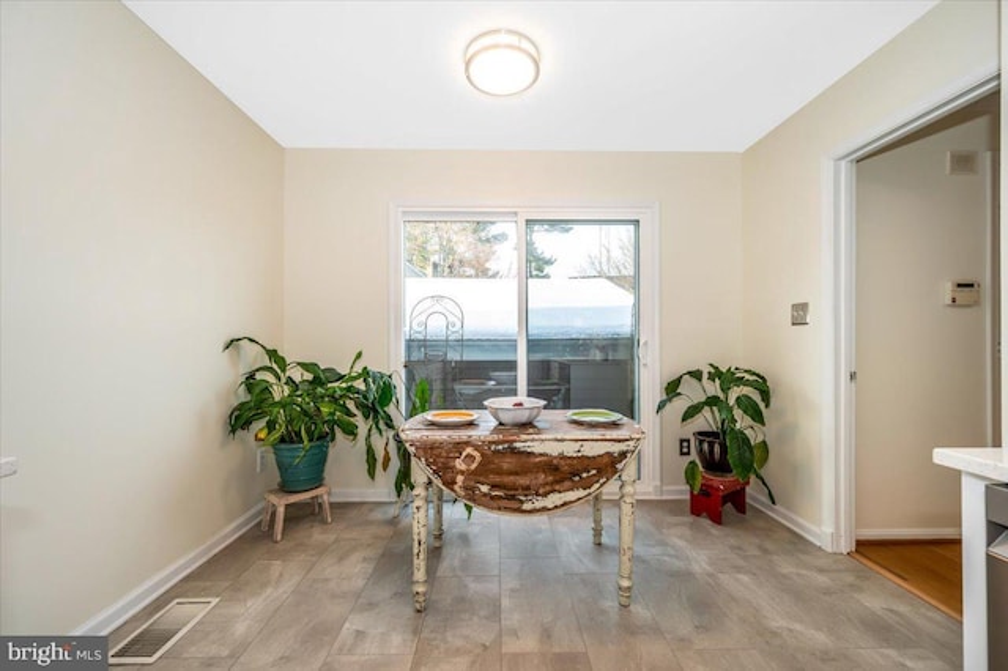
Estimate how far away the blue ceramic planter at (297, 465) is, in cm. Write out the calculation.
Edges: (272, 450), (329, 450)
True size ≈ 30.9 cm
Size in pixels = 329 - 272 = 57 px
Focal length ≈ 430 px
Distance from the camera = focal length * true size / size in pixels = 430 * 30.9 / 57 = 233.1 cm
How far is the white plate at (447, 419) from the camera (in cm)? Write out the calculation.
Edges: (424, 418), (477, 418)
True size ≈ 22.7 cm
Size in pixels = 477 - 424 = 53 px
Distance from the camera = focal length * true size / size in pixels = 430 * 22.7 / 53 = 184.2 cm
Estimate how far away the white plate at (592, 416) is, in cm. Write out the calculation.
Edges: (566, 417), (625, 417)
True size ≈ 26.0 cm
Size in pixels = 625 - 566 = 59 px
Distance from the camera = focal length * true size / size in pixels = 430 * 26.0 / 59 = 189.5 cm
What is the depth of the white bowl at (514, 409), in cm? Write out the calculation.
Edges: (483, 404), (546, 404)
True size ≈ 26.3 cm
Size in pixels = 546 - 483 = 63 px
Distance from the camera = focal length * true size / size in pixels = 430 * 26.3 / 63 = 179.5 cm
